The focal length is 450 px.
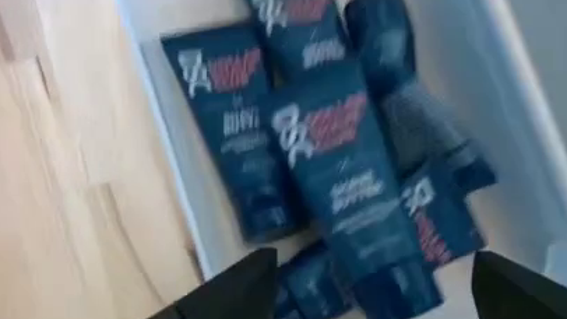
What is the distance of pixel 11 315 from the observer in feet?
0.612

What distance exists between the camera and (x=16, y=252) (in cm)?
19.3

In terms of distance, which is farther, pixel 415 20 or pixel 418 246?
pixel 415 20

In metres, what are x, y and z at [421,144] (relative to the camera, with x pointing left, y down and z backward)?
(-0.057, -0.006, -0.184)

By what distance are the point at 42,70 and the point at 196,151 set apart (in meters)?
0.075

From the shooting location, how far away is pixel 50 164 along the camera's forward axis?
7.96 inches

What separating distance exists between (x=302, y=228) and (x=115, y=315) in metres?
0.084

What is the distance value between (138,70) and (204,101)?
41 millimetres

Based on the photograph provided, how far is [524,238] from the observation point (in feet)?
0.564

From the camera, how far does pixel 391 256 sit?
148mm

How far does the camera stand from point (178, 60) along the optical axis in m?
0.204

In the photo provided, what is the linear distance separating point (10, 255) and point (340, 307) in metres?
0.134

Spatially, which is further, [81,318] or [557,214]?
[81,318]

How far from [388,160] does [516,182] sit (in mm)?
58

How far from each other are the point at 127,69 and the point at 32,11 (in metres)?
0.048

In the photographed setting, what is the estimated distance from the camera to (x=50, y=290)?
0.190 meters

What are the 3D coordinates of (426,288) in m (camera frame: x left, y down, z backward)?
(-0.048, 0.043, -0.143)

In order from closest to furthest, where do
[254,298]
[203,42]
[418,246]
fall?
[254,298]
[418,246]
[203,42]

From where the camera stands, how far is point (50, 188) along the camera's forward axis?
20.0 cm

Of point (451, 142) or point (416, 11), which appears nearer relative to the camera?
point (451, 142)

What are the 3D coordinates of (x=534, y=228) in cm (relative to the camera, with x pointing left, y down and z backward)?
(-10.0, 2.7, -16.9)

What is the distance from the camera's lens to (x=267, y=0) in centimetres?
21.1

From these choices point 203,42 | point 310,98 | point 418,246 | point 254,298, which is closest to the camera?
point 254,298
